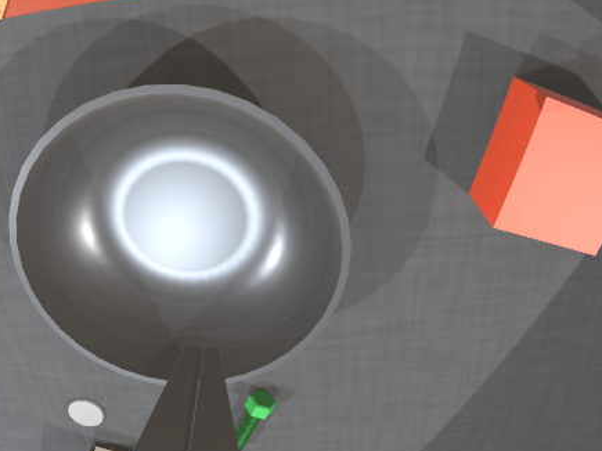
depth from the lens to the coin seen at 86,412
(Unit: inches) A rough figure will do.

About 11in from the camera.

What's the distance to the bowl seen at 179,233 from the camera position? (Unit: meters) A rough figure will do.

0.23m from the camera.

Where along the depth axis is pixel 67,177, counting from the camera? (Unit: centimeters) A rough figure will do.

I'd say 21cm.

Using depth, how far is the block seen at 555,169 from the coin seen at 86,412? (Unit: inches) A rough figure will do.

approx 10in

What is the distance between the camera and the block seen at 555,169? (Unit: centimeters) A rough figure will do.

That's 20cm.

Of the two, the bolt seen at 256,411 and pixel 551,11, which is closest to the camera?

Pretty sure it's pixel 551,11.

